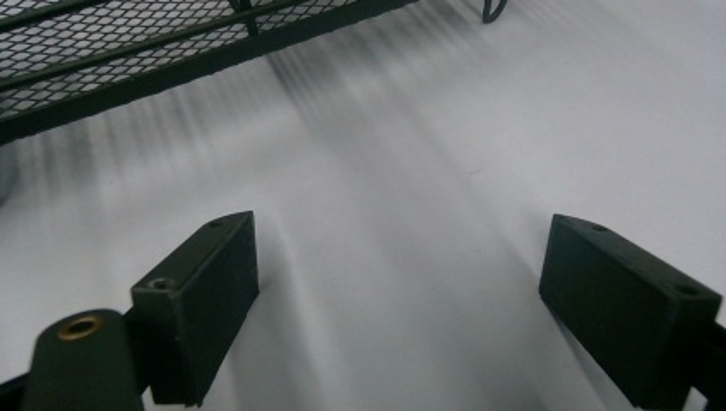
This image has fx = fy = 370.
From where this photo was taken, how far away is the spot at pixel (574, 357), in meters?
Somewhere near 0.096 m.
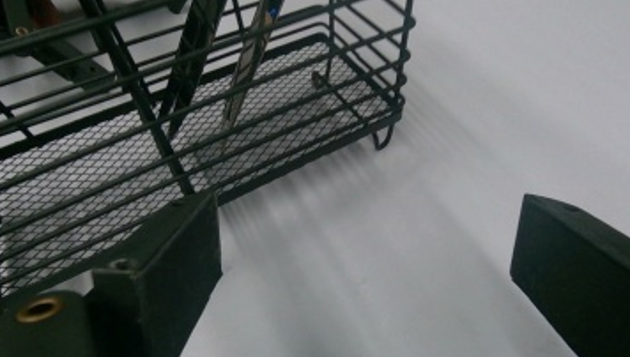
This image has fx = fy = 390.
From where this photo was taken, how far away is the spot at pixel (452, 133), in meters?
Somewhere near 0.217 m.
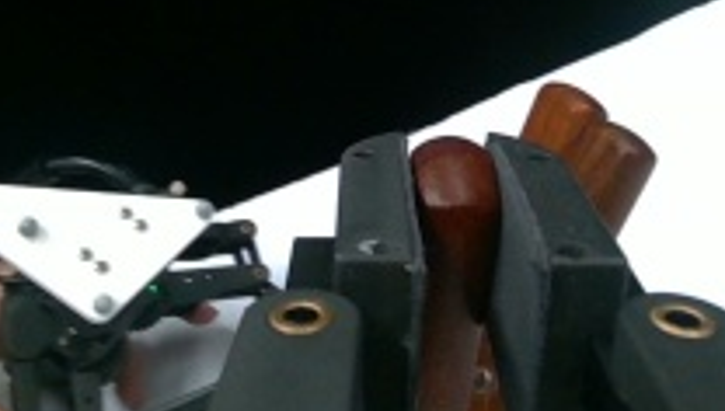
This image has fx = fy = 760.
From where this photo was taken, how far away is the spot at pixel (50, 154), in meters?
Somewhere near 1.007 m.
